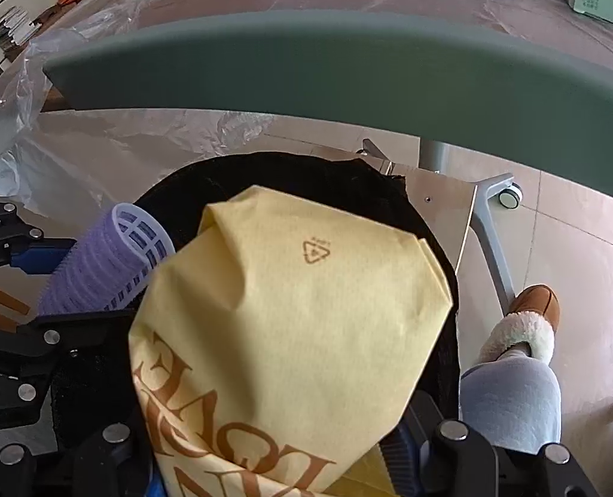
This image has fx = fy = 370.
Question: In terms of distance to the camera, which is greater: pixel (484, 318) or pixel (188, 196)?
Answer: Pixel (484, 318)

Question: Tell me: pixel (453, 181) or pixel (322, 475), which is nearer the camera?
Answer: Pixel (322, 475)

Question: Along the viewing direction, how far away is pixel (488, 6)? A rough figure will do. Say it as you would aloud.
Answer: Five inches

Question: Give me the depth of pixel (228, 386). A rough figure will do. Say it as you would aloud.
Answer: Three inches

